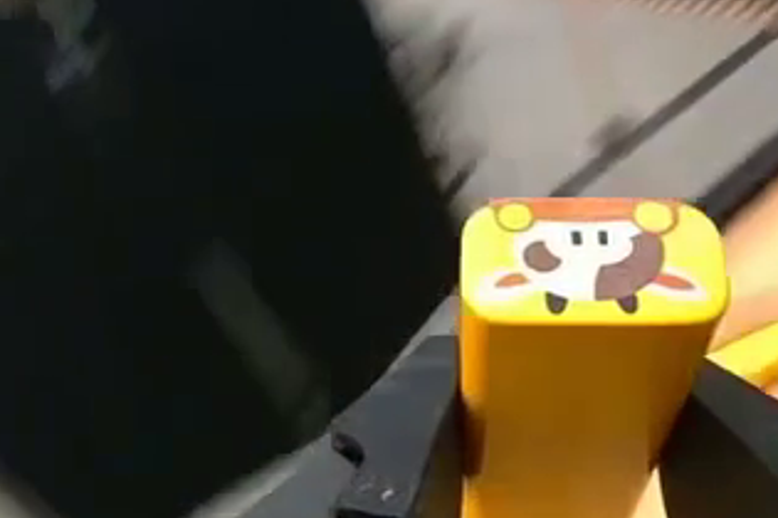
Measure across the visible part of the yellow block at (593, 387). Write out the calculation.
Real size ≈ 2.5 cm
Opposite edges: (460, 387), (692, 387)
Size in pixels = 692 − 460 = 232 px
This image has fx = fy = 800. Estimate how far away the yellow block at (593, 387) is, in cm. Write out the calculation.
Depth = focal length × real size ÷ size in pixels = 800 × 2.5 ÷ 232 = 8.6 cm
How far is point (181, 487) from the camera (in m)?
1.448
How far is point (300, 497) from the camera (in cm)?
6.6
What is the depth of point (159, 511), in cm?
145.0
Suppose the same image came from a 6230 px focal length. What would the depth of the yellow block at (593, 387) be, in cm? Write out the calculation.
Depth = focal length × real size ÷ size in pixels = 6230 × 2.5 ÷ 232 = 67.1 cm
